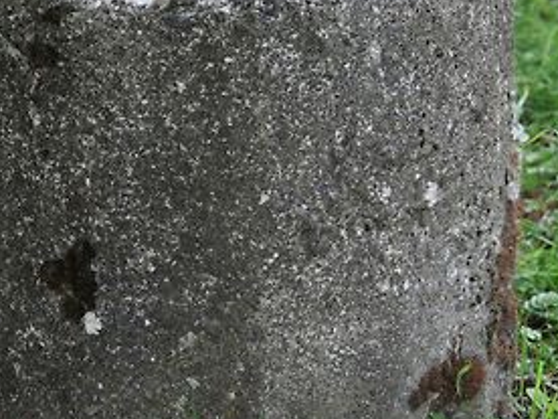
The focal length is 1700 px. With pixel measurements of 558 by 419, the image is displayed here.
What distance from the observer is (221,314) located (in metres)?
2.63

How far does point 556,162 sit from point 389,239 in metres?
1.42

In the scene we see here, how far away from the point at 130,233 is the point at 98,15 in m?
0.34

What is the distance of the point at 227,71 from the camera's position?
251 centimetres

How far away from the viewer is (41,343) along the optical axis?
2.72 m

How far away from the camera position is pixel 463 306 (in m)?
2.86

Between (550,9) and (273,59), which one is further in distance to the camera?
(550,9)

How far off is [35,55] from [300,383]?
664 mm

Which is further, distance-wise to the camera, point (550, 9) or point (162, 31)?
point (550, 9)

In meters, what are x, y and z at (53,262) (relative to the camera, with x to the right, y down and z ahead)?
(-0.35, 0.08, 2.65)

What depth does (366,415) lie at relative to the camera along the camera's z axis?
2786mm

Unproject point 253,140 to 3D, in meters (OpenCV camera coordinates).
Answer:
(-0.04, -0.10, 2.55)

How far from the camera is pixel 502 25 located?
2.81 m

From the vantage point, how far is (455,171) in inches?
108

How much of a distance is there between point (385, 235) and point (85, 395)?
0.54 metres

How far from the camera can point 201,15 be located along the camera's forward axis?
2497 millimetres

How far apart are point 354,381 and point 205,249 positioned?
355 millimetres

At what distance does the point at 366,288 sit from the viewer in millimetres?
2687

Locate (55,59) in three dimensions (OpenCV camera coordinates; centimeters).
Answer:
(-34, -23, 255)

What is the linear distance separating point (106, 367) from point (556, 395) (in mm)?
980

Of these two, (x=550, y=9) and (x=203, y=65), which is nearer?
(x=203, y=65)
